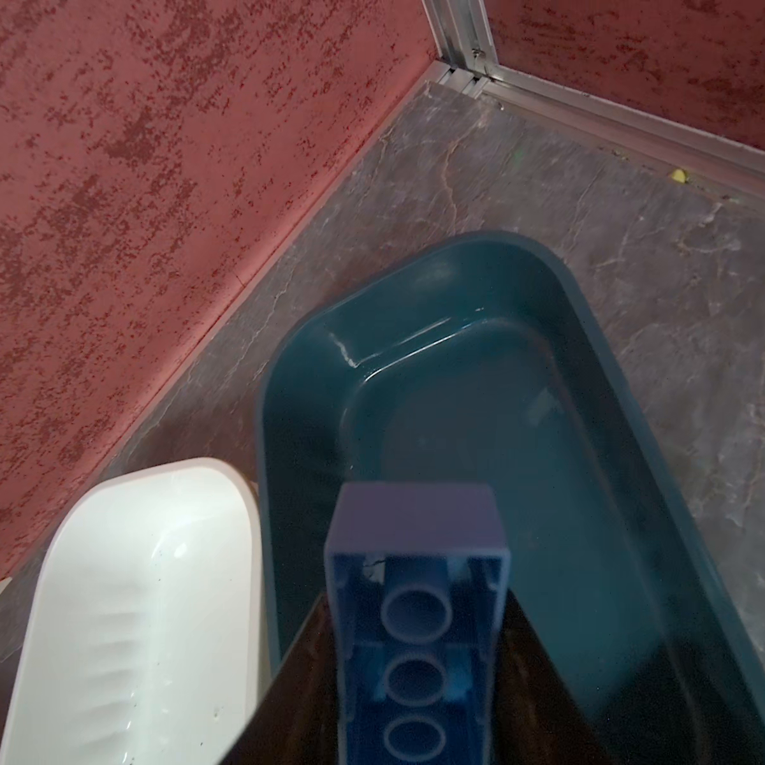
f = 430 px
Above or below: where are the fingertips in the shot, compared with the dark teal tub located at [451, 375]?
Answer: Below
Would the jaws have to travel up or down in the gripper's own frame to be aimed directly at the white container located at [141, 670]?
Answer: Down
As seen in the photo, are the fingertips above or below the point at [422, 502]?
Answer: Below
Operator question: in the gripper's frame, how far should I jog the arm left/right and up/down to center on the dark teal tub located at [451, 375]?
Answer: 0.028m to the right, 0.026m down
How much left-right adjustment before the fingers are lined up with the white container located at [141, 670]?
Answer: 0.166m to the left
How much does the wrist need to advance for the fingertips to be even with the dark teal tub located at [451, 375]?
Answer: Approx. 0.159m
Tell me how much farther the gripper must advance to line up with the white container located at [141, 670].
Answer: Approx. 0.102m
